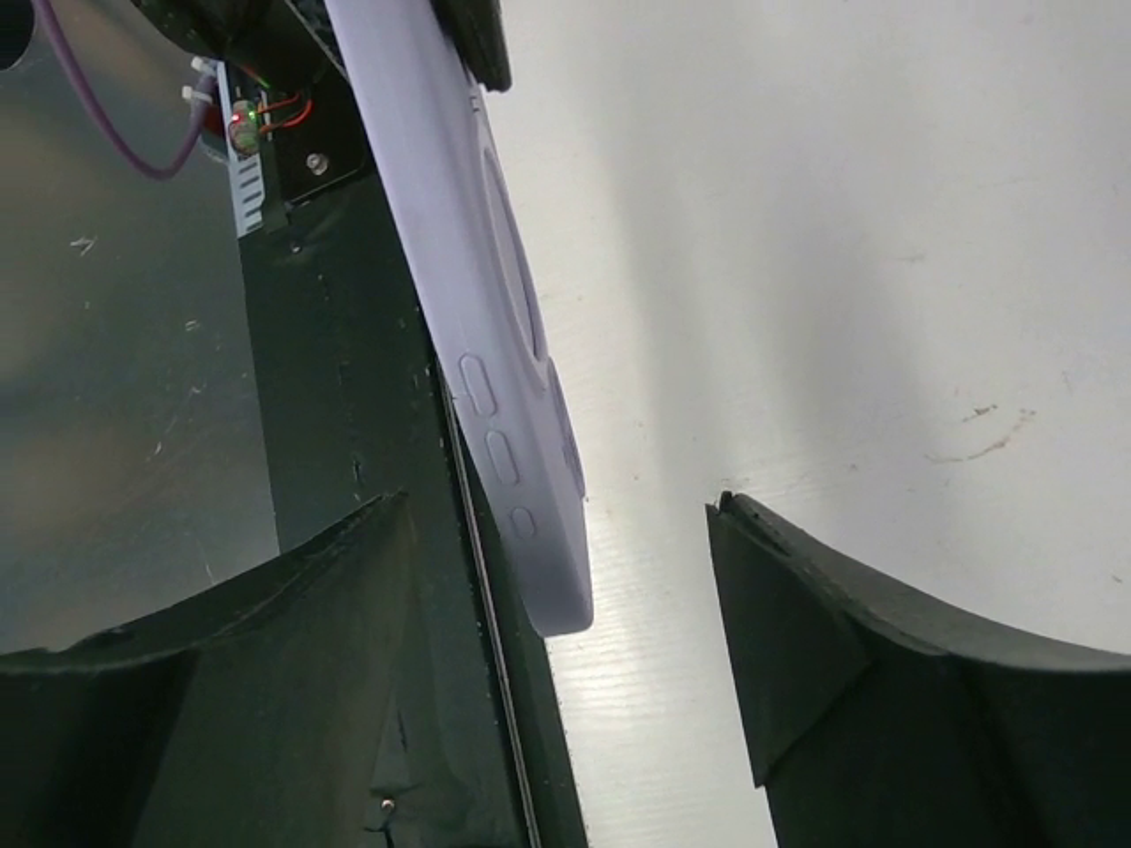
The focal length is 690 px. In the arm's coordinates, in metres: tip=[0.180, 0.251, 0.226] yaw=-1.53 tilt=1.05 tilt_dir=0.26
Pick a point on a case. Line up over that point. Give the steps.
Case: at (486, 336)
Where the gripper would land: (561, 510)
Error right in the image ~ 0.001 m
Error up in the image ~ 0.029 m
Image right, in the arm's axes = (cos(yaw), sin(yaw)) = (cos(-1.53), sin(-1.53)) = (0.041, -0.999)
Image up, in the arm's axes = (-sin(yaw), cos(yaw)) = (0.999, 0.041)
Move = error right * image right + error up * image up = 0.001 * (0.041, -0.999) + 0.029 * (0.999, 0.041) = (0.029, 0.000) m
Goal = tip + move = (0.180, 0.251) + (0.029, 0.000) = (0.209, 0.251) m
Distance to move = sqrt(0.029**2 + 0.000**2) = 0.029 m
Lined up before the move (within 0.02 m)? 0.029 >= 0.02, so no
